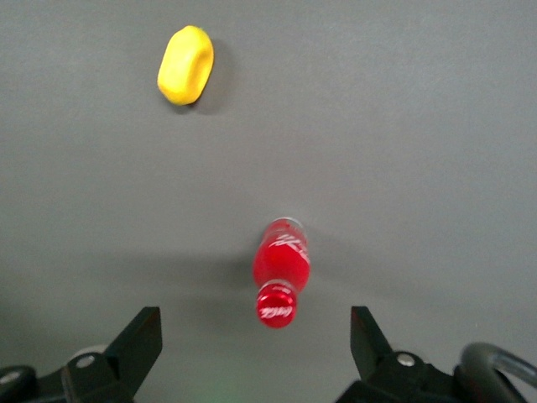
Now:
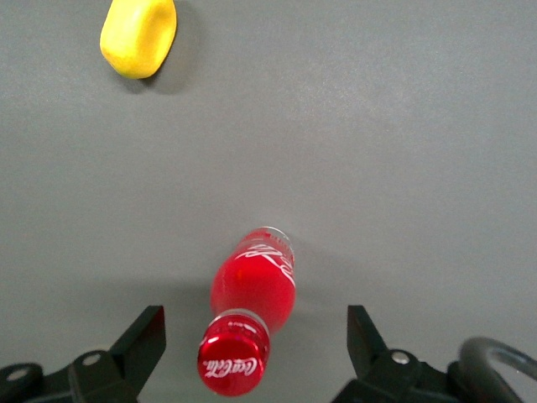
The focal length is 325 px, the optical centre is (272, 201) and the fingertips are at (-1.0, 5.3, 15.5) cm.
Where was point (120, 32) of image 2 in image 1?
[174, 73]
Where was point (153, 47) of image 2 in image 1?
[197, 80]
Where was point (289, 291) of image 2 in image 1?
[306, 269]
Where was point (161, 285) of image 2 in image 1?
[201, 259]
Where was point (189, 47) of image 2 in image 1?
[223, 77]
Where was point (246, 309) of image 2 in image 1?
[282, 279]
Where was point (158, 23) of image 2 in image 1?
[201, 62]
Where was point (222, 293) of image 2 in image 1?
[264, 269]
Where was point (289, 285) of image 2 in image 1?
[305, 264]
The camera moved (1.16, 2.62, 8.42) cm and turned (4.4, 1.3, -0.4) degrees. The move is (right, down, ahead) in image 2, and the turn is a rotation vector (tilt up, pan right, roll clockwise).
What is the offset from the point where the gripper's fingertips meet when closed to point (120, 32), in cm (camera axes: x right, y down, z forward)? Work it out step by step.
In image 1: (174, 73)
Lens distortion: small
Without the rotation = (174, 73) rotated by (-4.4, -1.3, 0.4) degrees = (169, 100)
Disparity in y = 100 - 32 = 68 px
Pixels from centre = 100 - 201 = -101 px
Depth = (focal length * move down - pixels from centre * move ahead) / disparity = (325 * 2.62 - (-101) * 8.42) / 68 = (851.5 - (-850.42)) / 68 = 1701.92 / 68 = 25.0 cm
Right of the camera ≈ -11.9 cm
Down from the camera ≈ -13.2 cm
From the fingertips = (right, down, depth) - fingertips = (-11.9, -13.2, 25.0) - (-1.0, 5.3, 15.5) = (-10.9, -18.5, 9.5) cm
Between the fingers? no
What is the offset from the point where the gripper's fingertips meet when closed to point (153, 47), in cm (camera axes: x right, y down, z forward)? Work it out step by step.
In image 1: (197, 80)
Lens distortion: small
Without the rotation = (197, 80) rotated by (-4.4, -1.3, 0.4) degrees = (192, 107)
Disparity in y = 107 - 47 = 60 px
Pixels from centre = 107 - 201 = -94 px
Depth = (focal length * move down - pixels from centre * move ahead) / disparity = (325 * 2.62 - (-94) * 8.42) / 60 = (851.5 - (-791.48)) / 60 = 1642.98 / 60 = 27.4 cm
Right of the camera ≈ -10.1 cm
Down from the camera ≈ -13.1 cm
From the fingertips = (right, down, depth) - fingertips = (-10.1, -13.1, 27.4) - (-1.0, 5.3, 15.5) = (-9.1, -18.4, 11.9) cm
Between the fingers? no
